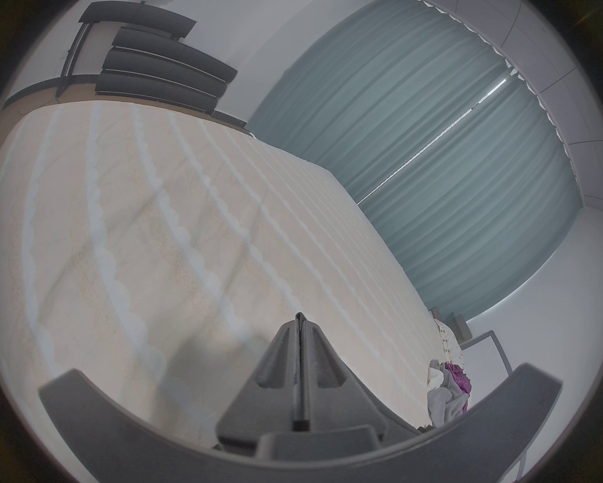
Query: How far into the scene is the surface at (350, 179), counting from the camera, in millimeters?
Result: About 1349 mm.
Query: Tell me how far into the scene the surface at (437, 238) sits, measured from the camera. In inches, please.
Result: Close to 44.5 in.
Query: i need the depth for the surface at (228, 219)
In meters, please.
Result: Roughly 0.210 m from the viewpoint.
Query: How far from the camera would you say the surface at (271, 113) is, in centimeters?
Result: Maybe 155.0 cm.
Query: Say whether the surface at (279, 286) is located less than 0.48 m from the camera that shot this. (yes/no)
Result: Yes.
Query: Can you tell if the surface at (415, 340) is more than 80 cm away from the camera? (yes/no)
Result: No.
